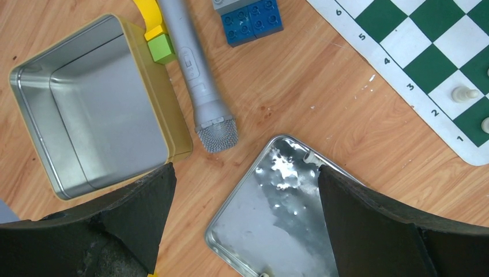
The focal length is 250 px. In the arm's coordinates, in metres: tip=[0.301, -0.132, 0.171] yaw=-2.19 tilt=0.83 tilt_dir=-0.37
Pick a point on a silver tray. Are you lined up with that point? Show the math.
Silver tray: at (267, 236)
Where the gripper would land if lowered straight down: (280, 143)
Offset right in the image ≈ -0.014 m
Offset up in the image ≈ -0.122 m
Image right, in the arm's axes = (cos(yaw), sin(yaw)) = (cos(-2.19), sin(-2.19)) = (-0.580, -0.814)
Image up, in the arm's axes = (-sin(yaw), cos(yaw)) = (0.814, -0.580)
Move = offset right × image right + offset up × image up = -0.014 × (-0.580, -0.814) + (-0.122) × (0.814, -0.580) = (-0.091, 0.082) m
Goal = tip + move = (0.301, -0.132) + (-0.091, 0.082) = (0.210, -0.050) m
Distance to move = √((-0.091)² + 0.082²) = 0.122 m
Lined up (within 0.02 m)? 0.122 ≥ 0.02, so no
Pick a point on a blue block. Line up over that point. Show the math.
Blue block: at (263, 11)
Where the gripper would land if lowered straight down: (280, 143)
Offset right in the image ≈ -0.019 m
Offset up in the image ≈ 0.145 m
Image right, in the arm's axes = (cos(yaw), sin(yaw)) = (cos(-2.19), sin(-2.19)) = (-0.580, -0.814)
Image up, in the arm's axes = (-sin(yaw), cos(yaw)) = (0.814, -0.580)
Move = offset right × image right + offset up × image up = -0.019 × (-0.580, -0.814) + 0.145 × (0.814, -0.580) = (0.129, -0.069) m
Goal = tip + move = (0.301, -0.132) + (0.129, -0.069) = (0.430, -0.201) m
Distance to move = √(0.129² + (-0.069)²) = 0.146 m
Lined up already (within 0.02 m)? 0.146 ≥ 0.02, so no
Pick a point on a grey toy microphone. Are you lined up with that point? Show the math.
Grey toy microphone: at (214, 119)
Where the gripper would land if lowered straight down: (280, 143)
Offset right in the image ≈ -0.066 m
Offset up in the image ≈ 0.028 m
Image right, in the arm's axes = (cos(yaw), sin(yaw)) = (cos(-2.19), sin(-2.19)) = (-0.580, -0.814)
Image up, in the arm's axes = (-sin(yaw), cos(yaw)) = (0.814, -0.580)
Move = offset right × image right + offset up × image up = -0.066 × (-0.580, -0.814) + 0.028 × (0.814, -0.580) = (0.061, 0.037) m
Goal = tip + move = (0.301, -0.132) + (0.061, 0.037) = (0.362, -0.095) m
Distance to move = √(0.061² + 0.037²) = 0.071 m
Lined up (within 0.02 m)? 0.071 ≥ 0.02, so no
